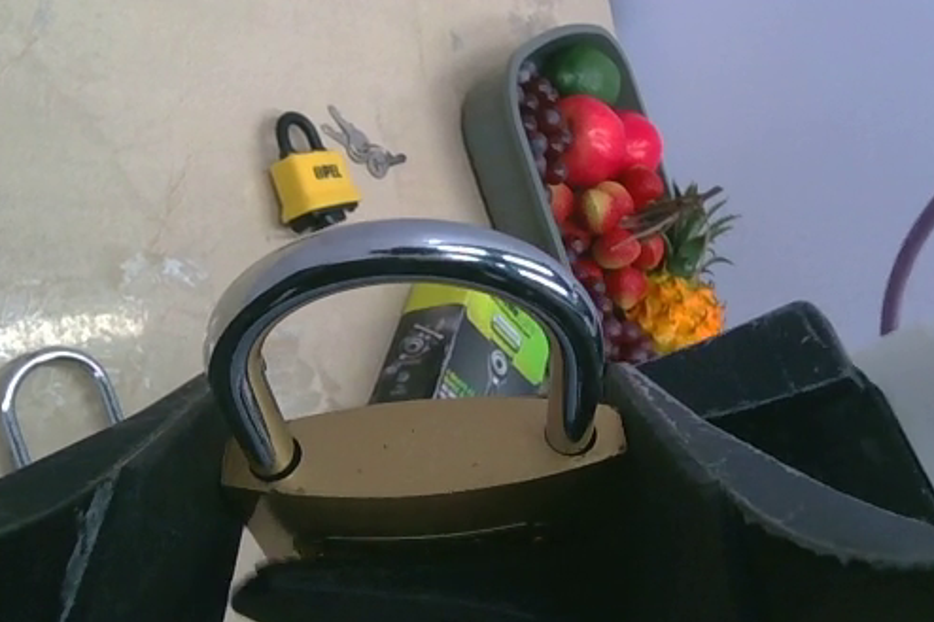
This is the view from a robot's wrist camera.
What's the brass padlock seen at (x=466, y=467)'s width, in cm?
5.3 cm

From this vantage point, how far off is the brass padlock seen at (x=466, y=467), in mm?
113 mm

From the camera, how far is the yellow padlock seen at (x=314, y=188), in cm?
41.1 cm

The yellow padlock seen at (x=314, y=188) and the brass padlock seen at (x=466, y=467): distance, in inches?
12.5 in

